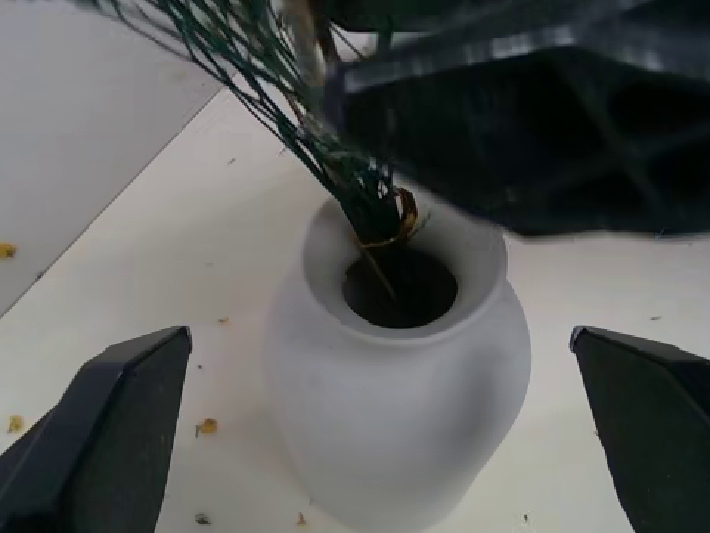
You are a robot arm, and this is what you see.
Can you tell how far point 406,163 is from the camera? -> about 6.6 cm
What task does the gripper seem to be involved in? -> It seems to be putting a bunch of stems into a vase or taking it out.
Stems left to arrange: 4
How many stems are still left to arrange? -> 4 stems
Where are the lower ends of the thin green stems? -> In the vase
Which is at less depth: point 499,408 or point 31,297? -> point 499,408
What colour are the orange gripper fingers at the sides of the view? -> Black
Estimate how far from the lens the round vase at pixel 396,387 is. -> about 11.8 cm
